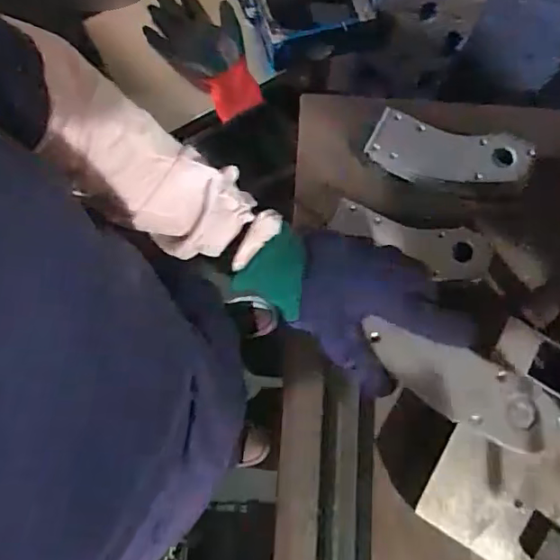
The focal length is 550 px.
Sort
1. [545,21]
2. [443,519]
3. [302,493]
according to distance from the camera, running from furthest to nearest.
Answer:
[545,21] > [302,493] > [443,519]

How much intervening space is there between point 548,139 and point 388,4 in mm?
283

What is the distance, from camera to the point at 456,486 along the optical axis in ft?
1.532

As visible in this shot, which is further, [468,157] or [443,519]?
[468,157]

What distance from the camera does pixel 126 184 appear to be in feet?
1.316

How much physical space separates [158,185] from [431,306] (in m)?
0.236

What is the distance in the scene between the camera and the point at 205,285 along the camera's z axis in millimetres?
435

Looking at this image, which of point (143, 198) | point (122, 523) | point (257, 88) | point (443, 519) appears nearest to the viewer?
point (122, 523)

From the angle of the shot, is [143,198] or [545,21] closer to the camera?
[143,198]

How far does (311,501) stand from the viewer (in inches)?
22.56

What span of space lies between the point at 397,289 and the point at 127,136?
0.788 ft

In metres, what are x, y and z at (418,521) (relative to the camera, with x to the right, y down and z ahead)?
(0.126, 0.215, 0.522)

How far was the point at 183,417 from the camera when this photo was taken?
1.290 feet

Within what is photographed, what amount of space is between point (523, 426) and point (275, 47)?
0.579 meters

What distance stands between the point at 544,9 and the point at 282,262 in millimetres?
699

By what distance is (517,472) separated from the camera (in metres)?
0.472

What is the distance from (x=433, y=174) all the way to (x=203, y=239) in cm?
29.9

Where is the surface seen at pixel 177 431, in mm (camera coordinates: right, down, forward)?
(-68, 100, 387)

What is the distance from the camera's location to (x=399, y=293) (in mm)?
445

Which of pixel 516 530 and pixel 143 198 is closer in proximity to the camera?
pixel 143 198

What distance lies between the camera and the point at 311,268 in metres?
0.443

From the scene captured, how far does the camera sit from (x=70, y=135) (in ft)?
1.214

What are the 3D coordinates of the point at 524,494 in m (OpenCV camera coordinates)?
(0.201, 0.174, 0.469)
